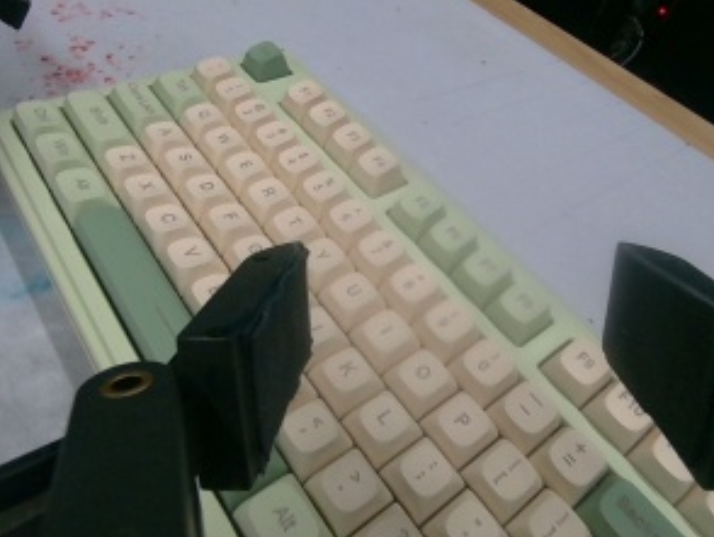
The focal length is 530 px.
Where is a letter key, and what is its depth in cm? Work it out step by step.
Location: (389, 338)
Edge pixels: (369, 317), (399, 359)
Span in the image = √((399 - 369)² + (359 - 317)²) = 52 px
Physical span ≈ 1.7 cm
Depth = focal length · physical span / span in the image = 530 · 1.7 / 52 = 17.3 cm
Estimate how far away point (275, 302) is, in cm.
8.0
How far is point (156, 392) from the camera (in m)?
0.066
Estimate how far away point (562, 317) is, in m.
0.194
